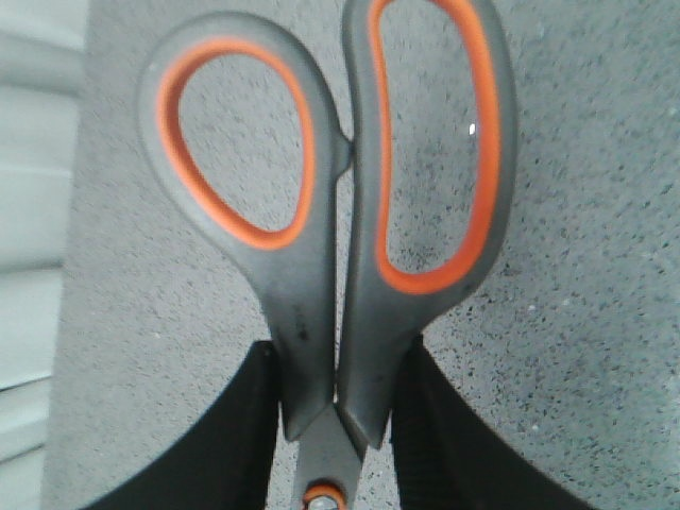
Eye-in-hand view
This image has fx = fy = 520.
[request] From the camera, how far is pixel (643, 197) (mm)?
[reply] 266 mm
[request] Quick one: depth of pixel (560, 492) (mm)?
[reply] 65 mm
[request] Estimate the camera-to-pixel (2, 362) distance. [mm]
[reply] 452 mm
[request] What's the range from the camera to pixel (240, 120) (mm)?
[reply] 390 mm
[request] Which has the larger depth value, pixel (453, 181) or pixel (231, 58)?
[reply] pixel (231, 58)
